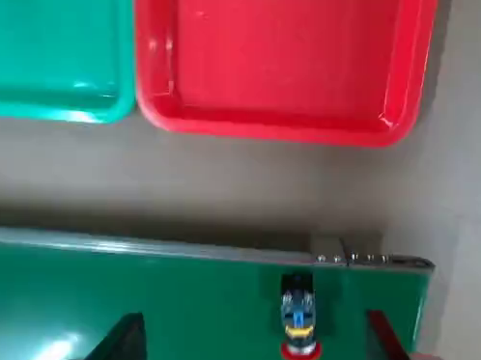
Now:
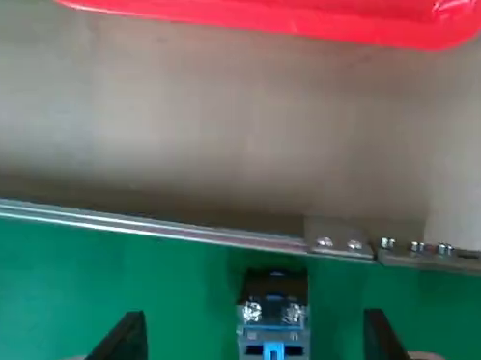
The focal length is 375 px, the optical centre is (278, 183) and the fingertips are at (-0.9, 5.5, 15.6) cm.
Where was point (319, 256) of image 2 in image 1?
[318, 266]
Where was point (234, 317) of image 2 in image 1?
[278, 300]
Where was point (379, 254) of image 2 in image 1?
[349, 263]
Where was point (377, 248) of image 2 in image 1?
[349, 260]
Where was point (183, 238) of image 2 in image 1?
[243, 260]
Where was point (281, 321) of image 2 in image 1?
[301, 302]
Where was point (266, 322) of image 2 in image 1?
[294, 303]
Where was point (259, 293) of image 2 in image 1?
[289, 288]
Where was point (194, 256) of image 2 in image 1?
[252, 269]
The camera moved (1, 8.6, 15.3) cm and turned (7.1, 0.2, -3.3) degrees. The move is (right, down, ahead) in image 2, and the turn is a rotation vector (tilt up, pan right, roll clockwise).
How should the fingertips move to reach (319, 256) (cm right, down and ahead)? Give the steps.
In image 1: (318, 266)
Lens distortion: small
With the camera's turn undone = (318, 266) rotated by (-7.1, -0.2, 3.3) degrees = (312, 319)
Parallax in y = 319 − 256 = 63 px
Pixels from centre = 319 − 183 = 136 px
Depth = (focal length × move down − pixels from centre × move ahead) ÷ parallax = (375 × 8.6 − 136 × 15.3) ÷ 63 = (3225 − 2080.8) ÷ 63 = 1144.2 ÷ 63 = 18.2 cm
Right of the camera = (x − centre x) × depth ÷ focal length = (319 − 278) × 18.2 ÷ 375 = 2.0 cm
Down from the camera = (y − centre y) × depth ÷ focal length = (256 − 183) × 18.2 ÷ 375 = 3.5 cm
From the fingertips = (right, down, depth) − fingertips = (2.0, 3.5, 18.2) − (-0.9, 5.5, 15.6) = (2.9, -2.0, 2.6) cm
Between the fingers? no
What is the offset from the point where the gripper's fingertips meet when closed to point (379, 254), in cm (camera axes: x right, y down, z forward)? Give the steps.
In image 1: (349, 263)
Lens distortion: small
With the camera's turn undone = (349, 263) rotated by (-7.1, -0.2, 3.3) degrees = (344, 317)
Parallax in y = 317 − 254 = 63 px
Pixels from centre = 317 − 183 = 134 px
Depth = (focal length × move down − pixels from centre × move ahead) ÷ parallax = (375 × 8.6 − 134 × 15.3) ÷ 63 = (3225 − 2050.2) ÷ 63 = 1174.8 ÷ 63 = 18.6 cm
Right of the camera = (x − centre x) × depth ÷ focal length = (379 − 278) × 18.6 ÷ 375 = 5.0 cm
Down from the camera = (y − centre y) × depth ÷ focal length = (254 − 183) × 18.6 ÷ 375 = 3.5 cm
From the fingertips = (right, down, depth) − fingertips = (5.0, 3.5, 18.6) − (-0.9, 5.5, 15.6) = (5.9, -2.0, 3.0) cm
Between the fingers? no
